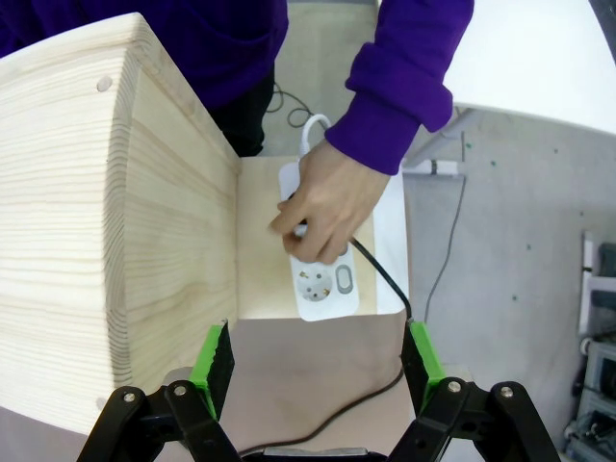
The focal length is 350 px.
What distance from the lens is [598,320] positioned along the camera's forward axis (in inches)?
53.53

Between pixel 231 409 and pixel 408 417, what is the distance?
26.1 centimetres

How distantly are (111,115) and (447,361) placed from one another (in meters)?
1.539

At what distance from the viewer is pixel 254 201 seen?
0.419 meters

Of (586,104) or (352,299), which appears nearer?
(352,299)

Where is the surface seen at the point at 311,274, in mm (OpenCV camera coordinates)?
(3, 39, 373)

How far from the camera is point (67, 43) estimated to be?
0.123m

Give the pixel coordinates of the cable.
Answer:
[386, 275]

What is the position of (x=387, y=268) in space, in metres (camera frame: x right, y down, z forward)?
(0.095, 0.036, 0.413)

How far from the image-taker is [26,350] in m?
0.120

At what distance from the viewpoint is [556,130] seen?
141.2cm

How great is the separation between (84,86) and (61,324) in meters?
0.107

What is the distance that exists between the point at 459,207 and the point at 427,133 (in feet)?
1.136

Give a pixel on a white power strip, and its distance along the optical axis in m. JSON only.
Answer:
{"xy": [322, 279], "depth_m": 0.373}

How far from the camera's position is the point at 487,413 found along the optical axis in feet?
0.274

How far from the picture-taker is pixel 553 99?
49.5 cm

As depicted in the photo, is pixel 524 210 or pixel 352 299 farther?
pixel 524 210

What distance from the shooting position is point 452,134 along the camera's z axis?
0.912 metres

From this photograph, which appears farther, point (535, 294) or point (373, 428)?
point (535, 294)

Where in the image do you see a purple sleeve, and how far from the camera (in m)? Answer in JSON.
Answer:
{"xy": [404, 87], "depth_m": 0.261}
